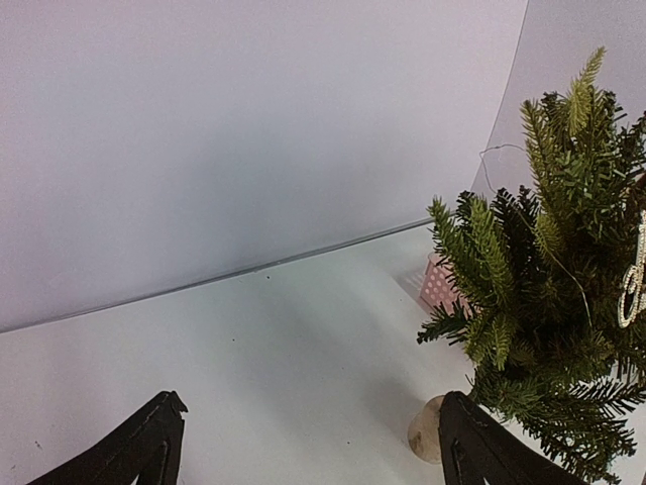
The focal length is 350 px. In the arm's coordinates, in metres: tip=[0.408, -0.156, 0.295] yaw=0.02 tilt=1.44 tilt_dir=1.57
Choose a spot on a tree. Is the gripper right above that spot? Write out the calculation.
Tree: at (543, 346)
Spot straight below the gripper: below the image
Offset right in the image ≈ 0.144 m
Offset up in the image ≈ 0.058 m
Image right, in the arm's axes = (cos(yaw), sin(yaw)) = (cos(0.02), sin(0.02)) = (1.000, 0.020)
Image up, in the arm's axes = (-sin(yaw), cos(yaw)) = (-0.020, 1.000)
Move = offset right · image right + offset up · image up = 0.144 · (1.000, 0.020) + 0.058 · (-0.020, 1.000) = (0.143, 0.061) m
New position = tip + move = (0.408, -0.156) + (0.143, 0.061) = (0.551, -0.095) m
Distance to move = √(0.143² + 0.061²) = 0.155 m
Lined up (within 0.02 m)? 0.155 ≥ 0.02, so no
